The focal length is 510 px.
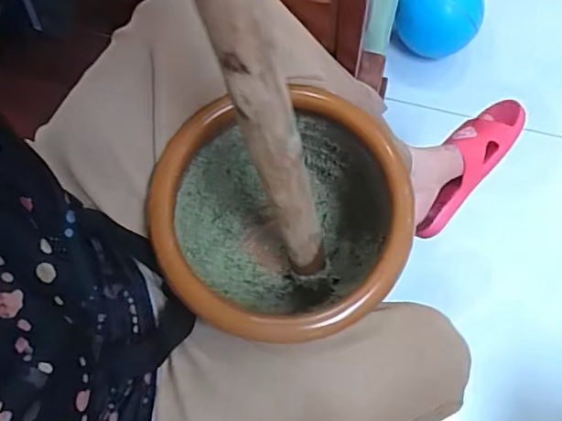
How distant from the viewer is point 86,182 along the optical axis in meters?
0.506

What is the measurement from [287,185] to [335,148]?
0.200 m

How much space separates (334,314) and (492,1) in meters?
1.331

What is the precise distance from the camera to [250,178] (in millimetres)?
640

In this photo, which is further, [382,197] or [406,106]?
[406,106]

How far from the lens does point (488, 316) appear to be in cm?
103.1

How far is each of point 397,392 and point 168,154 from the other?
0.306 m

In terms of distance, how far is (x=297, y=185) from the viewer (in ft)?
1.359

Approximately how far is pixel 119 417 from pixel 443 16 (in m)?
0.975

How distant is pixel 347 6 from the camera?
53.6cm

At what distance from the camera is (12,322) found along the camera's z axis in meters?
0.263

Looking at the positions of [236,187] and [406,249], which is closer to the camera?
[406,249]

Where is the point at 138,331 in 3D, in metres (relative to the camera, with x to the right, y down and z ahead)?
(-0.123, 0.104, 0.441)

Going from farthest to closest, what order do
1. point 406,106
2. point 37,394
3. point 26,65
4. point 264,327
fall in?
point 406,106, point 26,65, point 264,327, point 37,394

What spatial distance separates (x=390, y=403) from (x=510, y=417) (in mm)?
631

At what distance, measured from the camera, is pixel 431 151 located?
0.706 meters

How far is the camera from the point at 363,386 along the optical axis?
46.6 centimetres

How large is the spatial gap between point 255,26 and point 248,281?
36.9 centimetres

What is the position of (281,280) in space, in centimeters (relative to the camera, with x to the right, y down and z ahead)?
(0.1, 8.3, 60.4)

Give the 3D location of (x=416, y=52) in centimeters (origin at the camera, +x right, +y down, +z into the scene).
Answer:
(30.1, -35.1, 114.1)

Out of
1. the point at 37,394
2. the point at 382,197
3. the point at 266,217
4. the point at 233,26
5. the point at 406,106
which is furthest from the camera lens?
the point at 406,106

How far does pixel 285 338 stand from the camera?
1.495 ft

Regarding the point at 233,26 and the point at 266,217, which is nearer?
the point at 233,26
